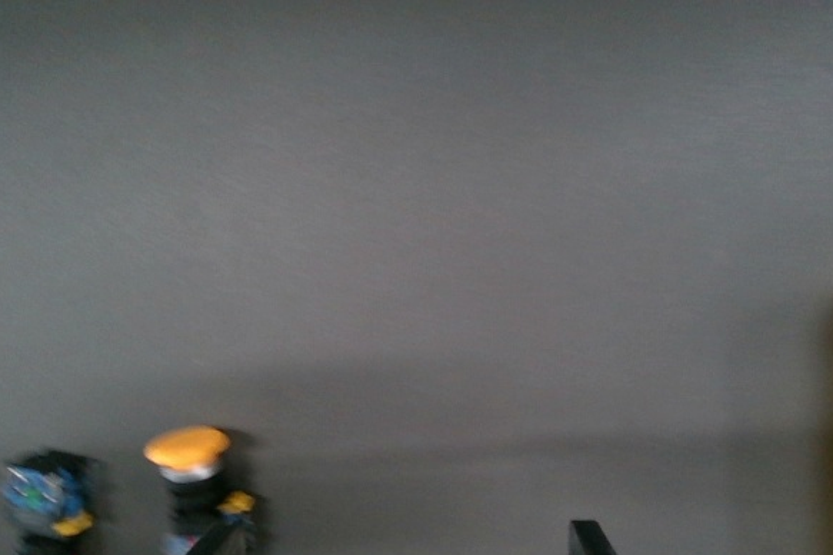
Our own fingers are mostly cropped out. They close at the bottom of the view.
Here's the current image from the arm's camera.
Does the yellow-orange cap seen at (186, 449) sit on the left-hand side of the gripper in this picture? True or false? true
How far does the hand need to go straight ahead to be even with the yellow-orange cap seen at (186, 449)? Roughly 13.4 cm.
